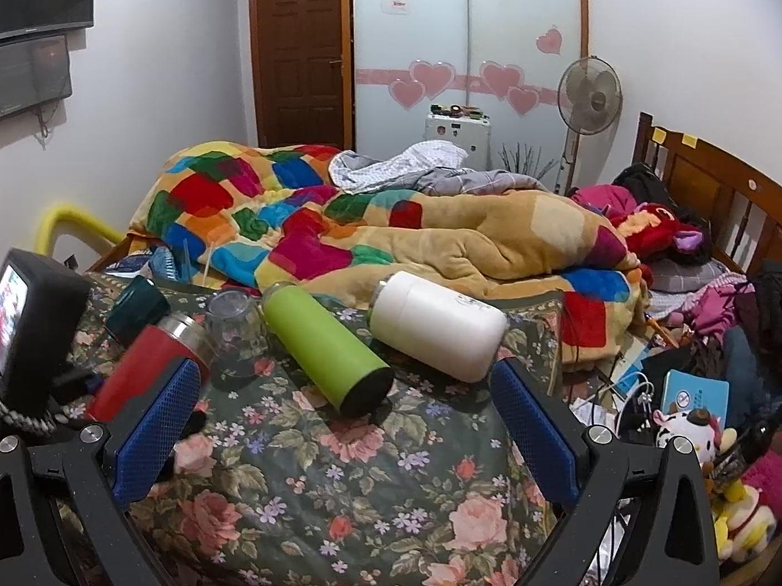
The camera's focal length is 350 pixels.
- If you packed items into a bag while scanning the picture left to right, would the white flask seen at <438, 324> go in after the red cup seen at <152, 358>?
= yes
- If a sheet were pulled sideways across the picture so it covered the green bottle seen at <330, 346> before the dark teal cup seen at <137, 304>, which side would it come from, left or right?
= right
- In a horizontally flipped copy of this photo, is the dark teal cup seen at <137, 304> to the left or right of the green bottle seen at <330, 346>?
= right
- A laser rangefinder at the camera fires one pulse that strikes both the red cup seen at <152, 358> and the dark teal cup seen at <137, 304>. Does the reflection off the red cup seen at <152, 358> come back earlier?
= yes
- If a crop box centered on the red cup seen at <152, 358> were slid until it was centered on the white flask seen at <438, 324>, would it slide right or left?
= right
